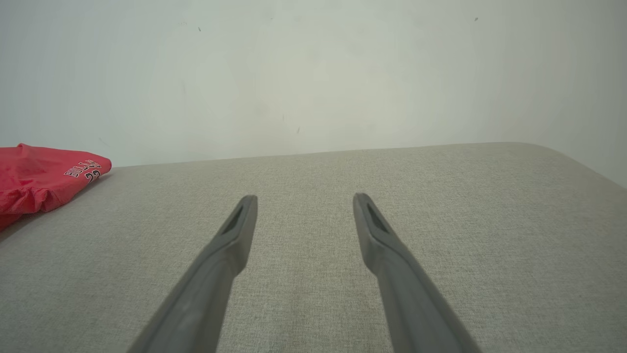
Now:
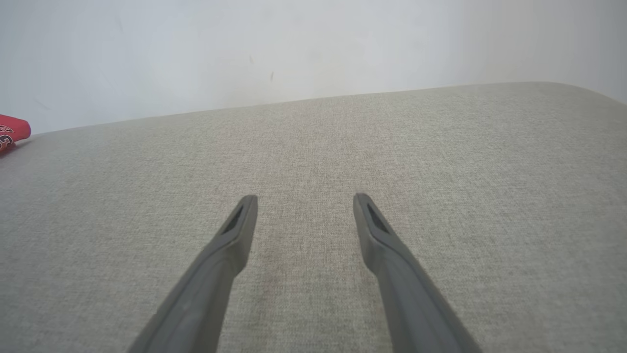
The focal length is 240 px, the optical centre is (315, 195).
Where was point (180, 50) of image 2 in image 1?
[230, 109]
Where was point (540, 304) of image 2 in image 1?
[472, 288]
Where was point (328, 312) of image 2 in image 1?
[350, 287]
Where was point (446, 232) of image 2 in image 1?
[421, 248]
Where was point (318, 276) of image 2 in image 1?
[344, 269]
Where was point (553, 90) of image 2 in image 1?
[520, 150]
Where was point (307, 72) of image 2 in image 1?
[328, 128]
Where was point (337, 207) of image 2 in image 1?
[354, 231]
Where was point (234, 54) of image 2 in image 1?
[271, 113]
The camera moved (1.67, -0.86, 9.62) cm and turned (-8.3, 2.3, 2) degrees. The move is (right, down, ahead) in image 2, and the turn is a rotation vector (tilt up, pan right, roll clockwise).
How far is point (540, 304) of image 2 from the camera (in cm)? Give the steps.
Same point in image 1: (472, 288)
Lens distortion: too large to triangulate
Estimated depth ≈ 10.4 cm
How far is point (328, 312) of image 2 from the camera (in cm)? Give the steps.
Same point in image 1: (350, 287)
Lens distortion: small
Without the rotation = (350, 287) rotated by (8.3, -2.3, -2) degrees = (341, 248)
Shift in y = 248 − 312 = -64 px
Pixels from centre = 248 − 195 = 53 px
Depth = (focal length × move down − pixels from centre × move ahead) / shift = (240 × (-0.86) − 53 × 9.62) / (-64) = (-206.4 − 509.86) / (-64) = -716.26 / (-64) = 11.2 cm
